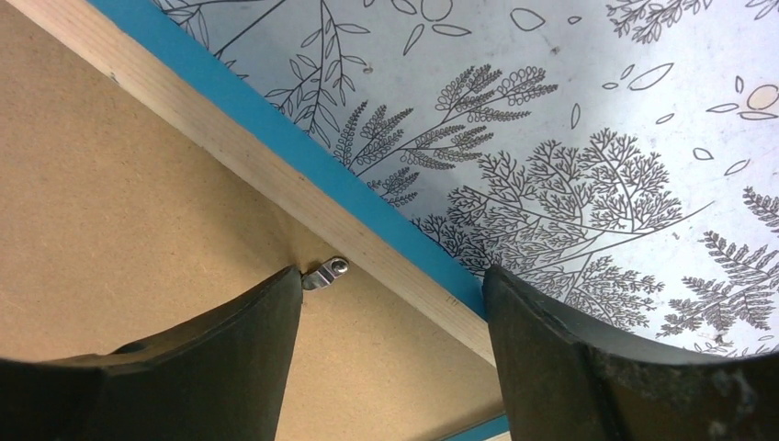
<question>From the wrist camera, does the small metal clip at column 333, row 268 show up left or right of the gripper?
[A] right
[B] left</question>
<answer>B</answer>
